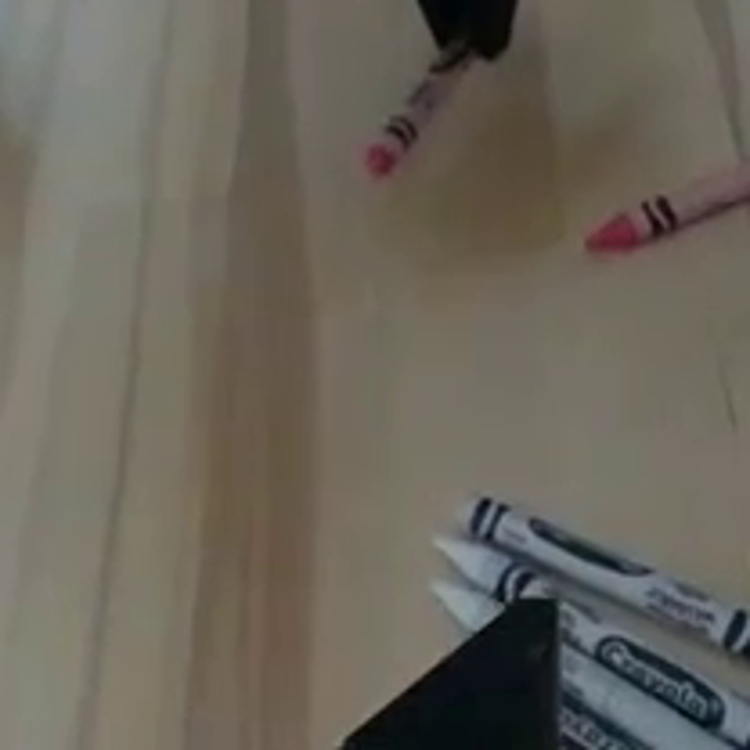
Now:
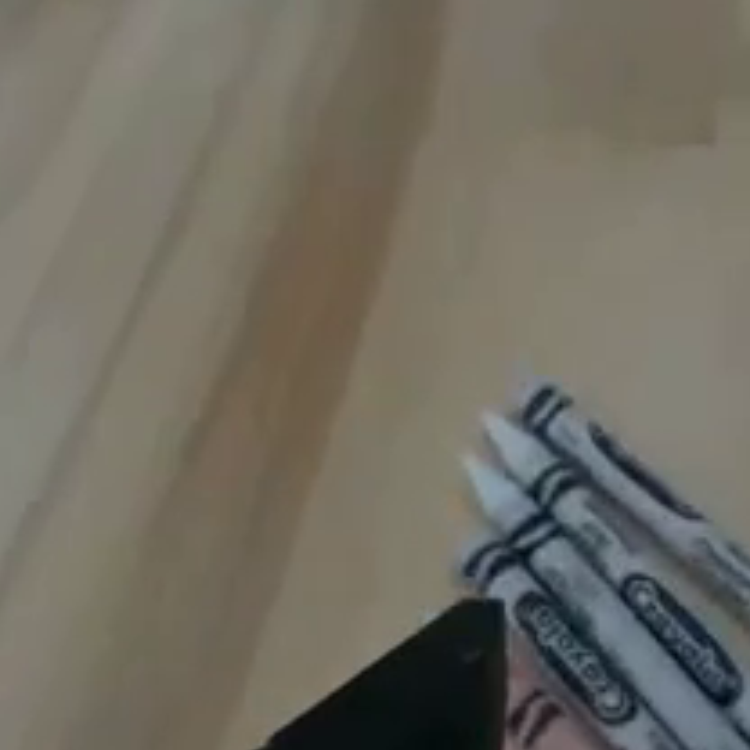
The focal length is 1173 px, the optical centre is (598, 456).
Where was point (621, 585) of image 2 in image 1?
[596, 652]
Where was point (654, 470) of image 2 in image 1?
[596, 542]
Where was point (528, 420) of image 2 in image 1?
[476, 532]
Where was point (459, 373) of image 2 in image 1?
[406, 510]
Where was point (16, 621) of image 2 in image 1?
out of view
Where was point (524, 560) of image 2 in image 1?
hidden
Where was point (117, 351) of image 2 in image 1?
[105, 586]
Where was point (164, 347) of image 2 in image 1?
[145, 570]
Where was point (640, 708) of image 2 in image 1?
out of view
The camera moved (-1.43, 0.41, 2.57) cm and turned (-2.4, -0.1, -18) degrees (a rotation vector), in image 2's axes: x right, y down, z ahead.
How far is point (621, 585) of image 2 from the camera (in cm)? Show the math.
Match in image 1: (596, 652)
Lens distortion: small
Without the rotation = (596, 652) rotated by (2.4, 0.1, 18) degrees = (546, 593)
Shift in x = 546 - 621 = -75 px
Pixels from centre = 546 - 598 = -52 px
Depth = (focal length · move right - pixels from centre · move ahead) / shift = (1173 · (-1.43) - (-52) · 2.57) / (-75) = (-1677.39 - (-133.64)) / (-75) = -1543.75 / (-75) = 20.6 cm
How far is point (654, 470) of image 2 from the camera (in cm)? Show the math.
Match in image 1: (596, 542)
Lens distortion: small
Without the rotation = (596, 542) rotated by (2.4, 0.1, 18) degrees = (579, 489)
Shift in x = 579 - 654 = -75 px
Pixels from centre = 579 - 598 = -19 px
Depth = (focal length · move right - pixels from centre · move ahead) / shift = (1173 · (-1.43) - (-19) · 2.57) / (-75) = (-1677.39 - (-48.83)) / (-75) = -1628.56 / (-75) = 21.7 cm
